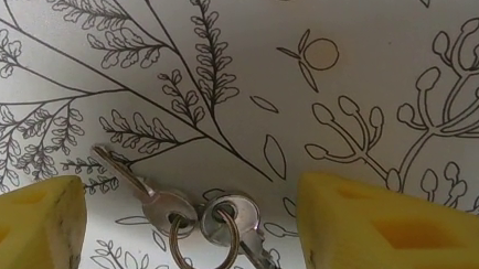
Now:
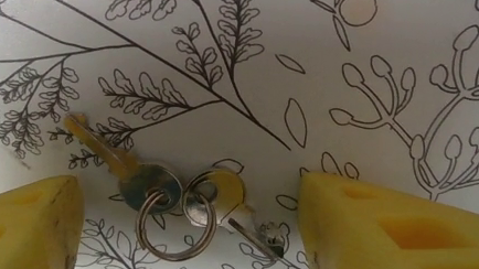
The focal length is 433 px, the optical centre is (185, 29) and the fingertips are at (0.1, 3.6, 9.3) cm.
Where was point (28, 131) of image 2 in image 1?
[44, 162]
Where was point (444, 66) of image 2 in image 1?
[409, 105]
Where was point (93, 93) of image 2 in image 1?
[95, 130]
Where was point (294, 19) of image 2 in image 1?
[263, 64]
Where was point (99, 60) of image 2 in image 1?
[99, 102]
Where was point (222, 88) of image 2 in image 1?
[205, 126]
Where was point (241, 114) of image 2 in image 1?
[224, 148]
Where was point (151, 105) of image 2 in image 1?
[145, 140]
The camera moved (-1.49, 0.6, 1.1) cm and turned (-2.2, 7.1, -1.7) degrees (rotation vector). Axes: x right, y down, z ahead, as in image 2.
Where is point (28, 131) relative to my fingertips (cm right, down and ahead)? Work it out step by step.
In image 1: (44, 162)
Lens distortion: small
Corrected for the turn = (44, 162) rotated by (2.2, -7.1, 1.7) degrees = (-20, 145)
Parallax in x = -20 - 28 = -48 px
Pixels from centre = -20 - 185 = -205 px
Depth = (focal length * move right - pixels from centre * move ahead) / parallax = (433 * (-1.49) - (-205) * 1.1) / (-48) = (-645.17 - (-225.5)) / (-48) = -419.67 / (-48) = 8.7 cm
Right of the camera = (x - centre x) * depth / focal length = (28 - 185) * 8.7 / 433 = -3.2 cm
Down from the camera = (y - centre y) * depth / focal length = (131 - 29) * 8.7 / 433 = 2.0 cm
Offset = (right, down, depth) - fingertips = (-3.2, 2.0, 8.7) - (0.1, 3.6, 9.3) = (-3.3, -1.6, -0.6) cm
Is that point where the fingertips would close? maybe
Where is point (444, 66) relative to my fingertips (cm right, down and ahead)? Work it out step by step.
In image 1: (409, 105)
Lens distortion: small
Corrected for the turn = (409, 105) rotated by (2.2, -7.1, 1.7) degrees = (342, 90)
Parallax in x = 342 - 444 = -102 px
Pixels from centre = 342 - 185 = 157 px
Depth = (focal length * move right - pixels from centre * move ahead) / parallax = (433 * (-1.49) - 157 * 1.1) / (-102) = (-645.17 - 172.7) / (-102) = -817.87 / (-102) = 8.0 cm
Right of the camera = (x - centre x) * depth / focal length = (444 - 185) * 8.0 / 433 = 4.8 cm
Down from the camera = (y - centre y) * depth / focal length = (66 - 29) * 8.0 / 433 = 0.7 cm
Offset = (right, down, depth) - fingertips = (4.8, 0.7, 8.0) - (0.1, 3.6, 9.3) = (4.7, -2.9, -1.3) cm
Is that point where the fingertips would close? no
